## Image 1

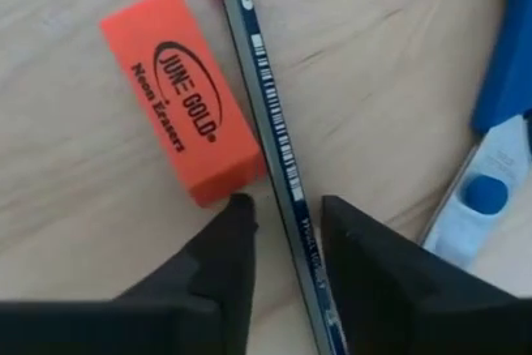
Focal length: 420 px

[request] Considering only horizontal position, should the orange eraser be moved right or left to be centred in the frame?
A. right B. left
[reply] A. right
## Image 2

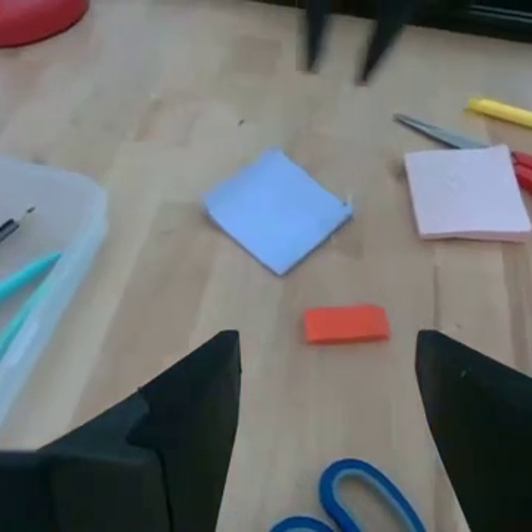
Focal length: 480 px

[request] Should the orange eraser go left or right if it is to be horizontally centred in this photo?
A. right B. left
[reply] B. left
